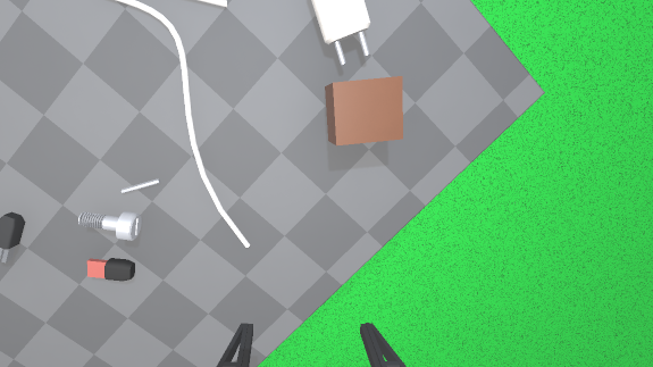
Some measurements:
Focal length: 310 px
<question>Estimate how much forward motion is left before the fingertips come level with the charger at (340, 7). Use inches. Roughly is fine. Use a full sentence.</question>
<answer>The fingertips would draw level with the charger at (340, 7) after a forward move of 6 in.</answer>
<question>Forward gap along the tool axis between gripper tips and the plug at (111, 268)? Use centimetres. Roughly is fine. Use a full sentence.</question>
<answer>The approach depth from the fingertips to the plug at (111, 268) is about 14 cm.</answer>
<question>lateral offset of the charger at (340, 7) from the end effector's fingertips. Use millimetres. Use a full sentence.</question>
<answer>The lateral move that lines the hand up with the charger at (340, 7) is 32 mm right.</answer>
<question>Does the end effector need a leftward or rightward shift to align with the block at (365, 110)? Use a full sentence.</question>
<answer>To bring the tool in line with the block at (365, 110), nudge it right.</answer>
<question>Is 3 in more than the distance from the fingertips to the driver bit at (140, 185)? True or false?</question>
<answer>false</answer>
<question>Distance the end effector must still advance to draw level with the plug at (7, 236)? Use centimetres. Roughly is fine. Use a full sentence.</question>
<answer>The plug at (7, 236) lies ahead of the gripper tips, along the gripper axis, by 14 cm.</answer>
